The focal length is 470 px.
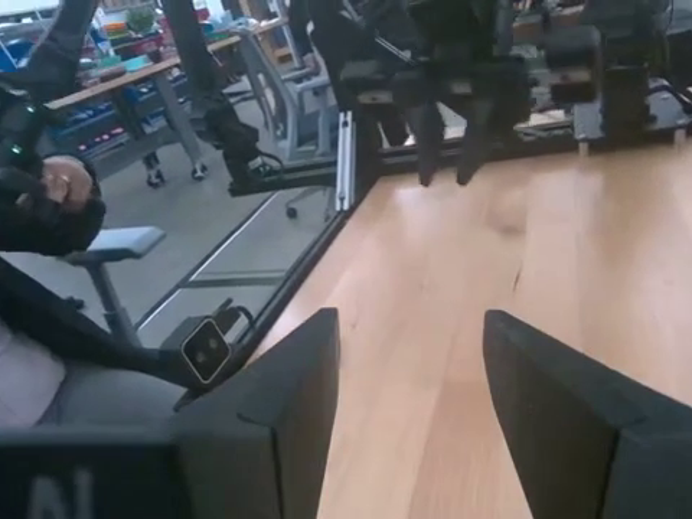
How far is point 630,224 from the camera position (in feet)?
1.415

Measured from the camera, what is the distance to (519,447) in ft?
0.279

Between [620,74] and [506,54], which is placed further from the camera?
[620,74]

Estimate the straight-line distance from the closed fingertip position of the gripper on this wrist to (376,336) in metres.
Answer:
0.304

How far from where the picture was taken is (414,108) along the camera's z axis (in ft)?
1.096

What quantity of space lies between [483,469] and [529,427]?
8.61 inches

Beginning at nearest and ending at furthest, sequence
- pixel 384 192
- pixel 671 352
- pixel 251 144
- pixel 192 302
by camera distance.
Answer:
pixel 671 352, pixel 384 192, pixel 251 144, pixel 192 302

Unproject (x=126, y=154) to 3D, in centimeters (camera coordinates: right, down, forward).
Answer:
(-225.9, -107.9, 488.8)

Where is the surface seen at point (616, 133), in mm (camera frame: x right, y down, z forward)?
(349, -163, 577)

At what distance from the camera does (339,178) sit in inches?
27.35

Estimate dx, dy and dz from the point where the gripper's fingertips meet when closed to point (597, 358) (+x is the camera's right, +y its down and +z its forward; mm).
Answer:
(159, 51, 205)

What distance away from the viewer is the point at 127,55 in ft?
13.429

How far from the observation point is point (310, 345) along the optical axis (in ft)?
0.265

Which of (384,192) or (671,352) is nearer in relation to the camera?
(671,352)

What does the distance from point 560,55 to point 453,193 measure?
326 millimetres

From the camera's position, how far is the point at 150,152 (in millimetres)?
5054

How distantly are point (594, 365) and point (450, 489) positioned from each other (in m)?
0.229

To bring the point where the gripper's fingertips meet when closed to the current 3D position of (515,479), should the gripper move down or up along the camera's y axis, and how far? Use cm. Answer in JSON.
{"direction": "down", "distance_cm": 10.8}

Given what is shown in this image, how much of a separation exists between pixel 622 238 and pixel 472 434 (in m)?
0.254

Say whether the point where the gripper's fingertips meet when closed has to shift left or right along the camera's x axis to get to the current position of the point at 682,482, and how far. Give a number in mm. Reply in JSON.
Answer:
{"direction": "right", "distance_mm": 19}

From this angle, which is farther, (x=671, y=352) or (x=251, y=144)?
(x=251, y=144)

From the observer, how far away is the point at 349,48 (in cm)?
66.1

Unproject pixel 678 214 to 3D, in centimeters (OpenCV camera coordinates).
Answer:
(31.7, -4.4, 42.2)

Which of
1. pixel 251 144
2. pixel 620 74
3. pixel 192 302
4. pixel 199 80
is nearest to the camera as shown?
pixel 620 74

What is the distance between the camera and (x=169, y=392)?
0.435 metres

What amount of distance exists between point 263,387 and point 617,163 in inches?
23.65

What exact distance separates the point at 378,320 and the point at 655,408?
1.216 ft
